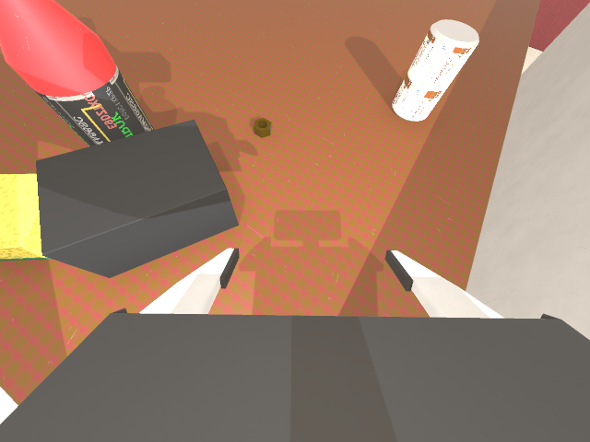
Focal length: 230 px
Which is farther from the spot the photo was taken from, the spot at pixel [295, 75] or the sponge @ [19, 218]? the spot at pixel [295, 75]
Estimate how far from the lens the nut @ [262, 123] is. 356 mm
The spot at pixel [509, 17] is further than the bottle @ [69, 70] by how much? 447 mm
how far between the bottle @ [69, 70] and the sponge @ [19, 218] 157 mm
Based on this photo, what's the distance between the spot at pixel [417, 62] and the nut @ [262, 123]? 248 mm
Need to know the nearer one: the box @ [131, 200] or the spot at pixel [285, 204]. the box @ [131, 200]
